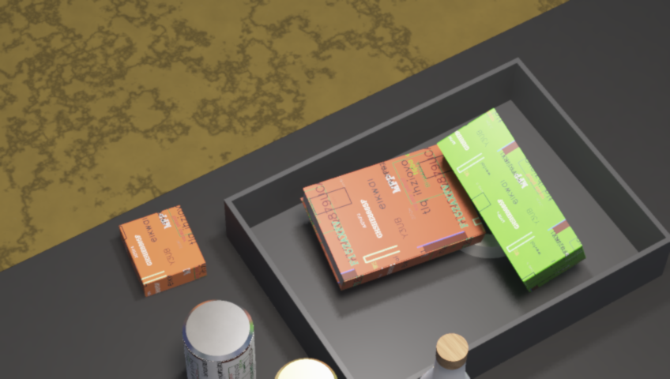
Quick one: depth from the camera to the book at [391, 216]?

I'd say 1.87 m.

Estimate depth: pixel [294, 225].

Maybe 1.94 m.

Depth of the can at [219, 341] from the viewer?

I'd estimate 1.73 m.

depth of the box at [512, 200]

Around 1.84 m.

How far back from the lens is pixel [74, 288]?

Its depth is about 1.89 m.

